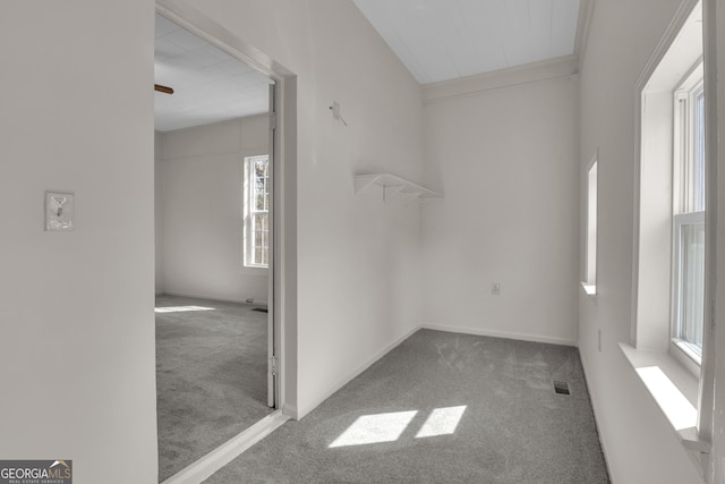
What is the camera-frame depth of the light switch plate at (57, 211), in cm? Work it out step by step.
Edge pixels: (59, 191), (59, 230)
Real size across the line of sight ≈ 12.4 cm
Apparent size = 230 − 191 = 39 px
Focal length ≈ 370 px
Depth = focal length × real size ÷ apparent size = 370 × 12.4 ÷ 39 = 117.6 cm
